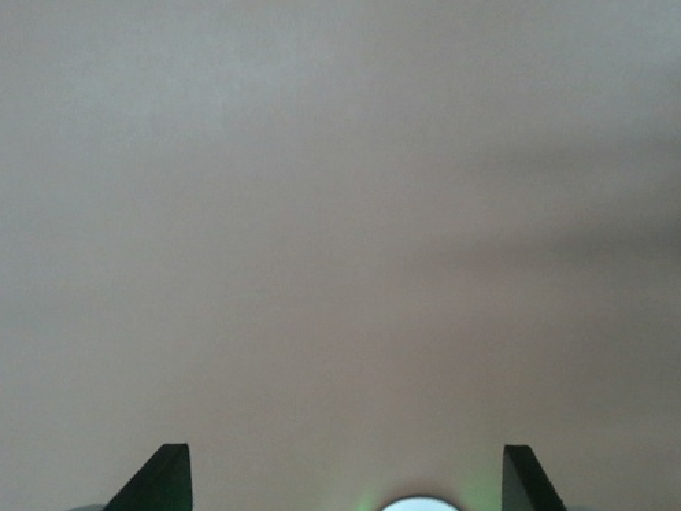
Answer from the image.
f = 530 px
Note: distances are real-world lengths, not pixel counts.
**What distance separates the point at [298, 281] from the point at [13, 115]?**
37.7 centimetres.

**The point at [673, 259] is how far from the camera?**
59.7 centimetres.

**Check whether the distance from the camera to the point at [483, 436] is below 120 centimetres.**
Yes.

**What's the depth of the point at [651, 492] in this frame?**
68.1 centimetres.

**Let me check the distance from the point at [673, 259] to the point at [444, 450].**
37.7 centimetres.

